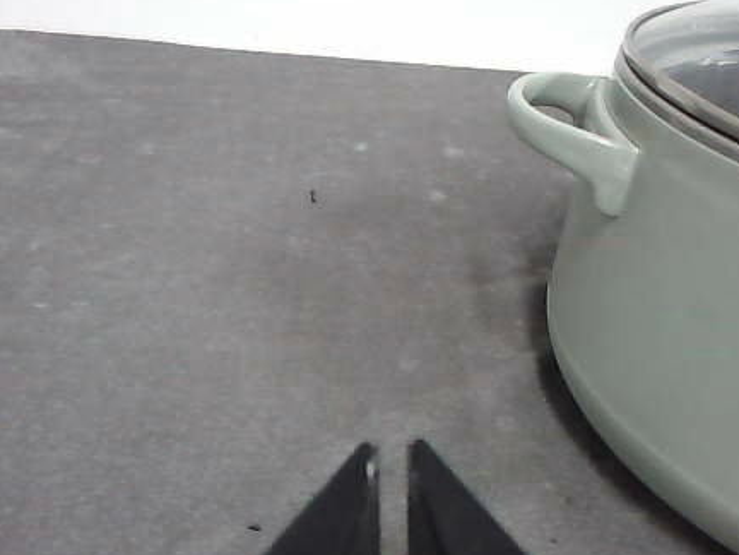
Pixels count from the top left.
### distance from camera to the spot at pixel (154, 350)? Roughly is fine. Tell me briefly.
From the lens, the spot at pixel (154, 350) is about 34 cm away.

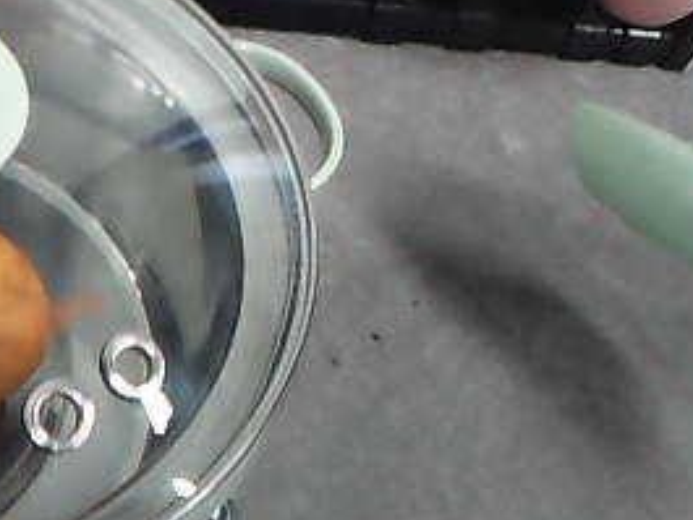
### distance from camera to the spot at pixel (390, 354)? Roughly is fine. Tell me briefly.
From the lens, the spot at pixel (390, 354) is about 51 cm away.

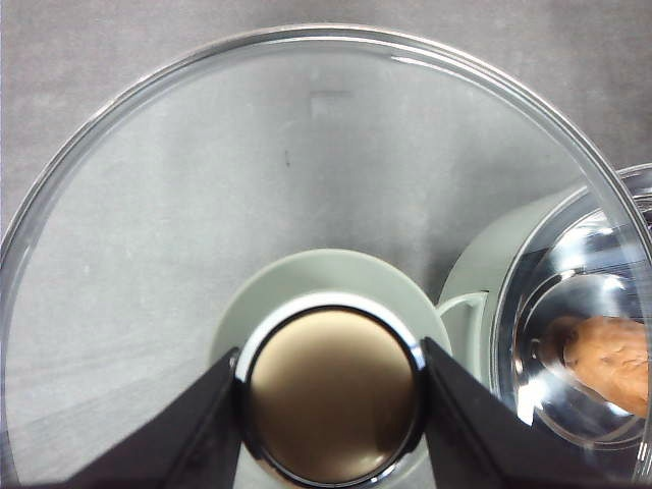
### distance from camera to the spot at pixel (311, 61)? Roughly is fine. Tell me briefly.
From the lens, the spot at pixel (311, 61) is about 43 cm away.

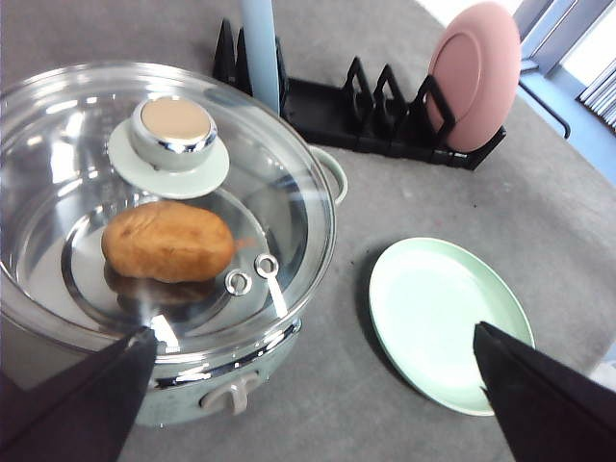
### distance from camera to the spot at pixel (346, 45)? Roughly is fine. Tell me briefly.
From the lens, the spot at pixel (346, 45) is about 80 cm away.

